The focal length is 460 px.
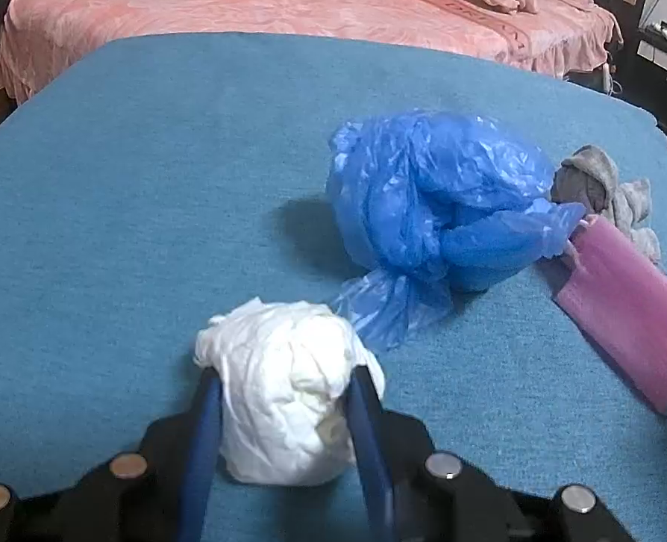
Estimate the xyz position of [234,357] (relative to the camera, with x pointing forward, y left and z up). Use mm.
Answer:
(111, 24, -22)

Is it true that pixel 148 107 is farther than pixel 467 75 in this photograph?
No

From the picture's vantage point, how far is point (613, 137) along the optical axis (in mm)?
336

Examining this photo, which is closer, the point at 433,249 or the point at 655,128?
the point at 433,249

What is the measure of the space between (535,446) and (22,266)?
222mm

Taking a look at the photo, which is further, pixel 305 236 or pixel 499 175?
pixel 305 236

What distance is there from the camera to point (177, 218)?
205 mm

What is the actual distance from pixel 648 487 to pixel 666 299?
0.072 metres

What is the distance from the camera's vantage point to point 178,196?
217mm

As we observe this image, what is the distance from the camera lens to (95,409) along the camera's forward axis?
13.3 centimetres

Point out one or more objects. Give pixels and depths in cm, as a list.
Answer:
- blue worktop (60, 228): 19.4 cm
- bed (284, 12): 65.4 cm
- crumpled white paper wad (284, 392): 11.0 cm
- scrunched blue plastic bag (433, 198): 15.7 cm
- pink folded cloth (642, 319): 15.6 cm
- grey cloth (597, 187): 19.0 cm

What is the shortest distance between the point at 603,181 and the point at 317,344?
0.161 meters

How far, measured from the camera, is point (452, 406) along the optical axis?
150 millimetres

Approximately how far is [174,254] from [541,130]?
280 mm

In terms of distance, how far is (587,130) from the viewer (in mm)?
334

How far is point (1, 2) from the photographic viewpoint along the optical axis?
0.961 metres

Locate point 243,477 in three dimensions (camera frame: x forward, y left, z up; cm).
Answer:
(11.4, 2.3, -5.6)

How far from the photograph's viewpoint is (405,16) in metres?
0.727
